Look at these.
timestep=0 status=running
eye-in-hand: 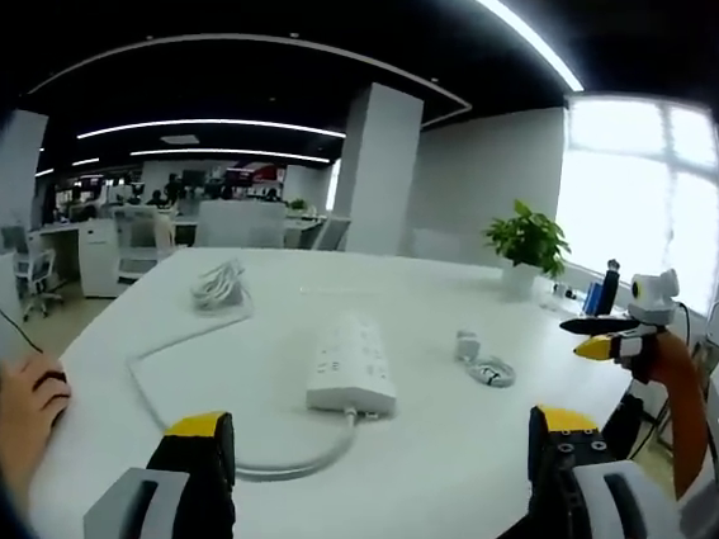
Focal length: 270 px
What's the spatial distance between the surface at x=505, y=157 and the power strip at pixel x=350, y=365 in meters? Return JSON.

{"value_m": 3.13}

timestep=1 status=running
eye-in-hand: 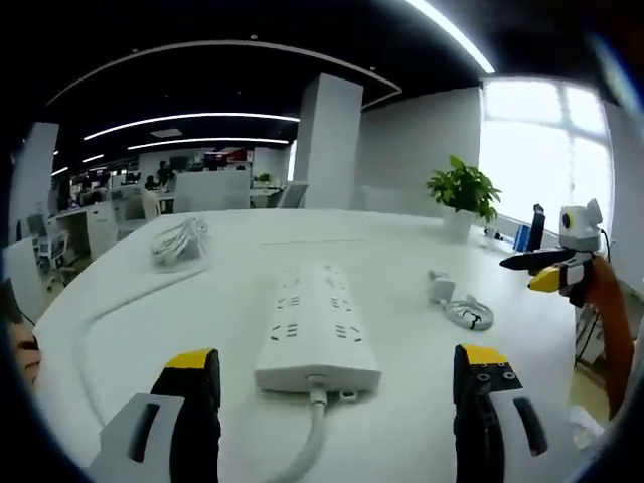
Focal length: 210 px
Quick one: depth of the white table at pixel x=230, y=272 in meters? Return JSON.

{"value_m": 0.32}

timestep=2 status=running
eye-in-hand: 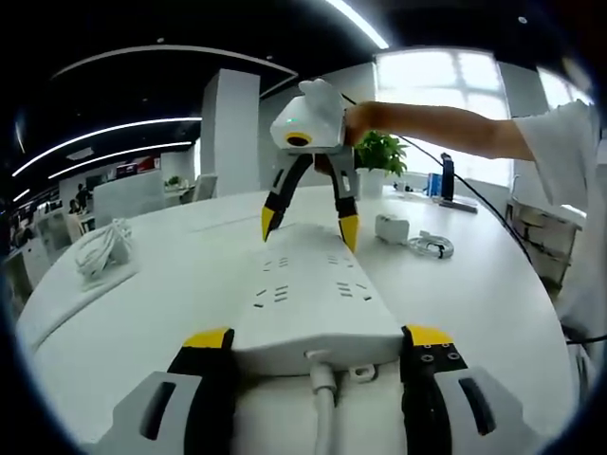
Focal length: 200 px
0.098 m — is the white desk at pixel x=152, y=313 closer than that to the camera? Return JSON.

{"value": false}

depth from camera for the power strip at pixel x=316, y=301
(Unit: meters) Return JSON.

{"value_m": 0.11}

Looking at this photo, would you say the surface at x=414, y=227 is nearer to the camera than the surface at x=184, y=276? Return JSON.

{"value": false}

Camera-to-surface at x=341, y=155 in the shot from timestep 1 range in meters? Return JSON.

{"value_m": 2.84}

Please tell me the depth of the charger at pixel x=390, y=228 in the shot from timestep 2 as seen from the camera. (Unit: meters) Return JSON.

{"value_m": 0.27}

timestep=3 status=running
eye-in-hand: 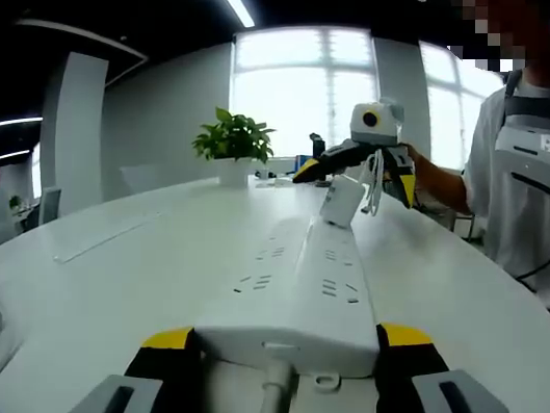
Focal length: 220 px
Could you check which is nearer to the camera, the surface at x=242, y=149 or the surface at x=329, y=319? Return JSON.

{"value": "surface at x=329, y=319"}

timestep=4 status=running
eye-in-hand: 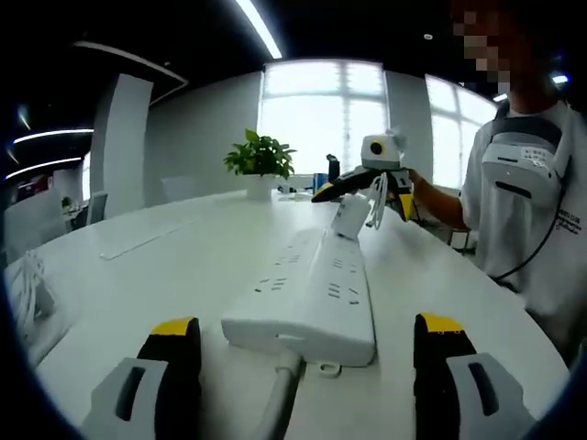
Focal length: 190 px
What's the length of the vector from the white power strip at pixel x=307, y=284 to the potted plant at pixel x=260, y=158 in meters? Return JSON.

{"value_m": 0.87}

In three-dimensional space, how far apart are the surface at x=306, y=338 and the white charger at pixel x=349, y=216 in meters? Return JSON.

{"value_m": 0.20}

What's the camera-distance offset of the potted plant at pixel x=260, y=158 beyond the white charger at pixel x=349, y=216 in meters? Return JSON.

{"value_m": 0.61}

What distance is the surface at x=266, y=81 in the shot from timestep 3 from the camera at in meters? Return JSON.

{"value_m": 2.42}

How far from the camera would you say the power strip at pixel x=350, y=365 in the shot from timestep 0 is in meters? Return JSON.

{"value_m": 0.29}

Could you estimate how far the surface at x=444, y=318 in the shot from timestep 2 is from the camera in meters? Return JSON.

{"value_m": 0.12}

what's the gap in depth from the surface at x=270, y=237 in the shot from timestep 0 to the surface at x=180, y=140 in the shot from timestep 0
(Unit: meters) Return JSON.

{"value_m": 3.13}

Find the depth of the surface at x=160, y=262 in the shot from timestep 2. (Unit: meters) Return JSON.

{"value_m": 0.23}

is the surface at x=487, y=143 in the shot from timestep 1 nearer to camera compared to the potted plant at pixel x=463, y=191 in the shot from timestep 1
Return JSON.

{"value": false}

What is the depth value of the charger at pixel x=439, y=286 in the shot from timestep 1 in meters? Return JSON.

{"value_m": 0.27}

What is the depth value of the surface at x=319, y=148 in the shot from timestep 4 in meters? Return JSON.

{"value_m": 2.42}

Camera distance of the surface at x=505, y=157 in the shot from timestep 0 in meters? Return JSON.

{"value_m": 2.55}

